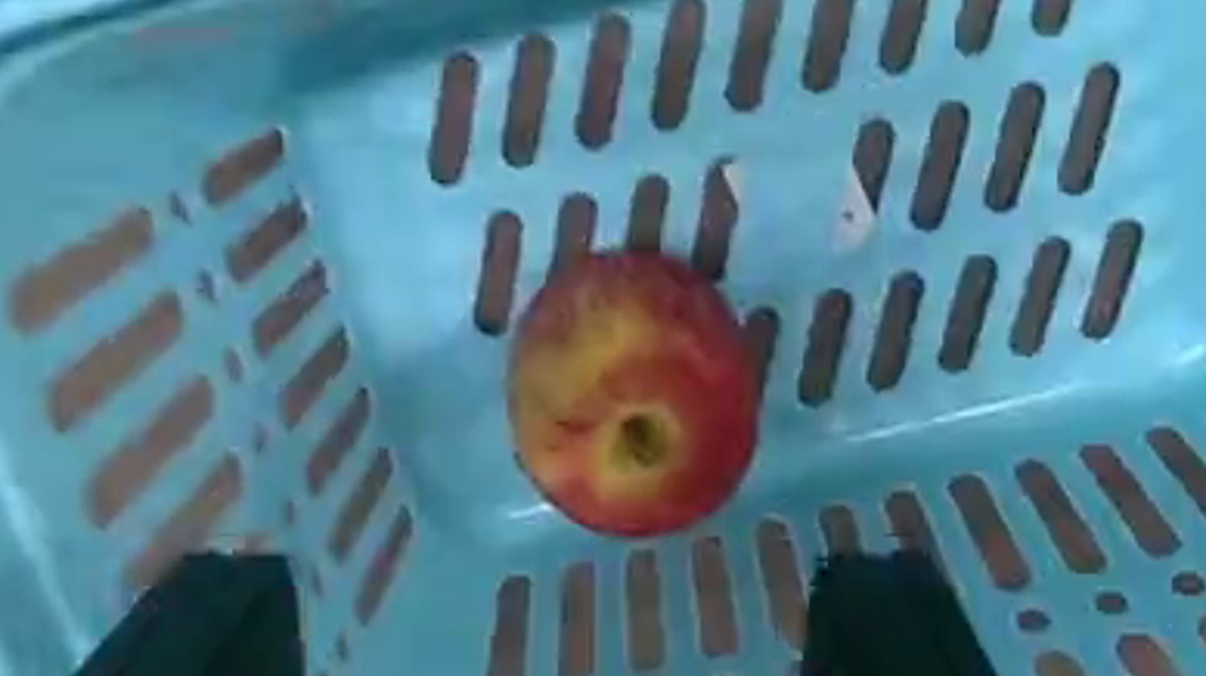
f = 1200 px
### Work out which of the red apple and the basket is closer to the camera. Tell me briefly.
The basket, I think.

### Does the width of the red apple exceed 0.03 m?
yes

